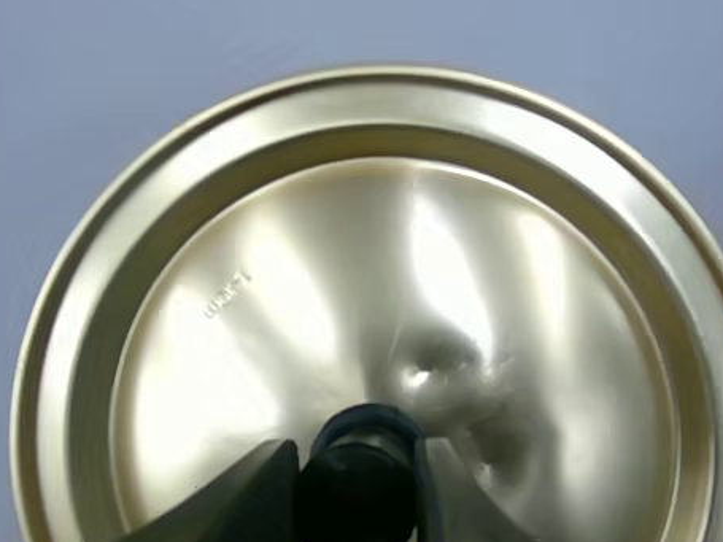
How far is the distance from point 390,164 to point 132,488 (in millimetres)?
110

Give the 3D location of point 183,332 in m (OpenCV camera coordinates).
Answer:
(-0.046, 0.016, 0.167)

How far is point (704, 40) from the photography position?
10.53 inches

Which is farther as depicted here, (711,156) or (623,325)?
(711,156)

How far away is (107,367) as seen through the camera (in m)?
0.17

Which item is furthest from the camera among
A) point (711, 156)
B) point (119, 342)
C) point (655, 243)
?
point (711, 156)

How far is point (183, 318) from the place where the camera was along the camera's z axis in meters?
0.17

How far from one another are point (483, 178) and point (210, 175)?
0.07m

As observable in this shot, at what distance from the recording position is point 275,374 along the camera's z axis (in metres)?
0.16

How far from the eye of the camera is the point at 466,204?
161 mm

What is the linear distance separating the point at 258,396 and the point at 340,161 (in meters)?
0.07

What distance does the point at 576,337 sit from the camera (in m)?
0.15

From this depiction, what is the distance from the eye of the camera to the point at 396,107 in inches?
6.23

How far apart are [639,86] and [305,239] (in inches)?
7.66

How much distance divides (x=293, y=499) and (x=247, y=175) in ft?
0.28

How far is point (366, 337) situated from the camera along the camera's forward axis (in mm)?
159

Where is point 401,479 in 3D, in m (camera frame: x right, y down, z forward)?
(0.007, 0.039, 0.114)

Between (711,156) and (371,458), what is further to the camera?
(711,156)

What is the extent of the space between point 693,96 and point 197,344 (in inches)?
9.95

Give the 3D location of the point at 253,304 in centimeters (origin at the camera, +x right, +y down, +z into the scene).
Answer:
(-2.8, 0.9, 16.3)

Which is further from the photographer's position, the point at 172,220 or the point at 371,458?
the point at 172,220

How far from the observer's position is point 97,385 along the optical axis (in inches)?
6.54

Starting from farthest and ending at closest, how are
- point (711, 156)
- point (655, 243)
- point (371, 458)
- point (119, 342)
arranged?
1. point (711, 156)
2. point (119, 342)
3. point (655, 243)
4. point (371, 458)
